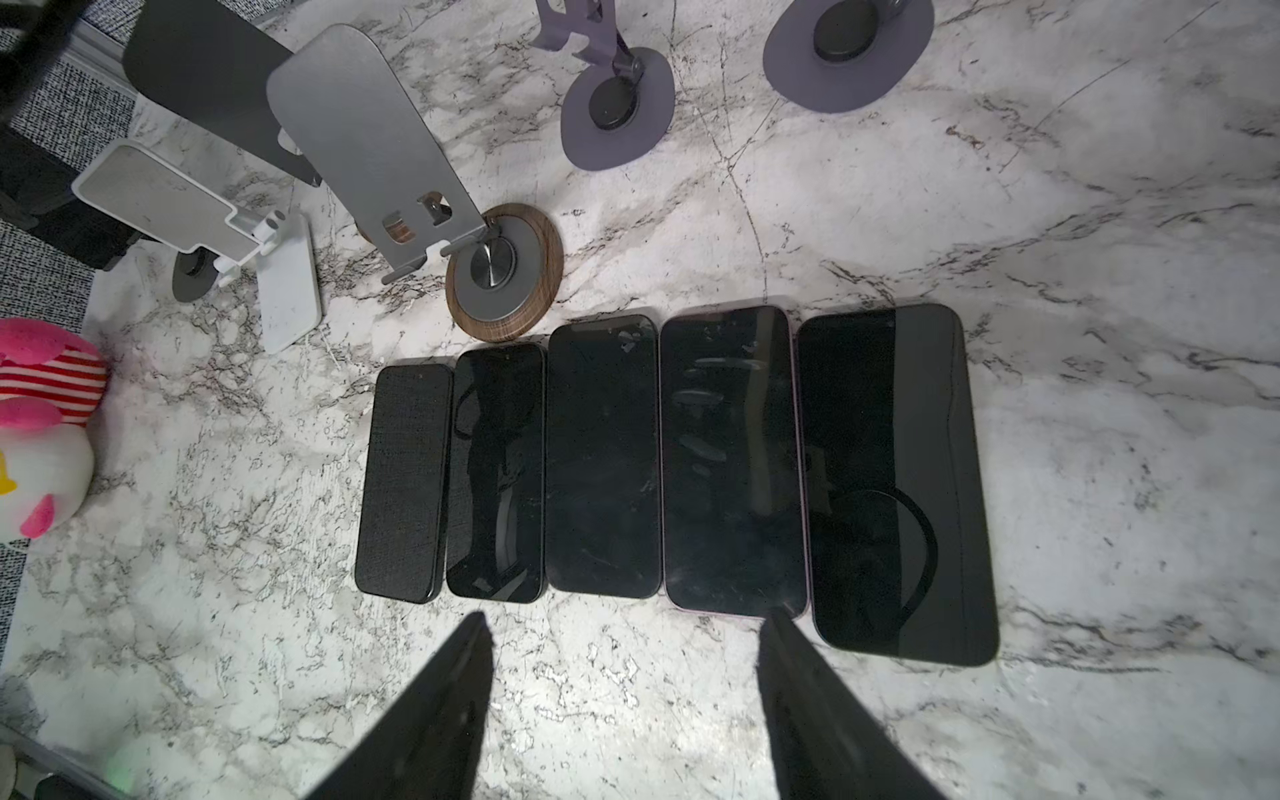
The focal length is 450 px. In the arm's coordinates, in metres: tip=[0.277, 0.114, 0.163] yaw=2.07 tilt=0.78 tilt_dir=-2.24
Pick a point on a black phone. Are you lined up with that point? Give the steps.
Black phone: pixel (495, 457)
Spot straight below the gripper: (718, 555)
Gap right in the picture ≈ -0.136 m
Gap up in the picture ≈ 0.051 m
Picture right, in the arm's axes = (cos(yaw), sin(yaw)) = (cos(2.07), sin(2.07)) = (-0.479, 0.878)
Picture up, in the arm's axes = (-sin(yaw), cos(yaw)) = (-0.878, -0.479)
Move = gap right × picture right + gap up × picture up = -0.136 × (-0.479, 0.878) + 0.051 × (-0.878, -0.479) = (0.020, -0.144) m
New position = tip + move = (0.277, 0.114) + (0.020, -0.144) = (0.297, -0.030) m
Distance to move = √(0.020² + (-0.144)²) = 0.145 m
Lined up (within 0.02 m)? 0.145 ≥ 0.02, so no
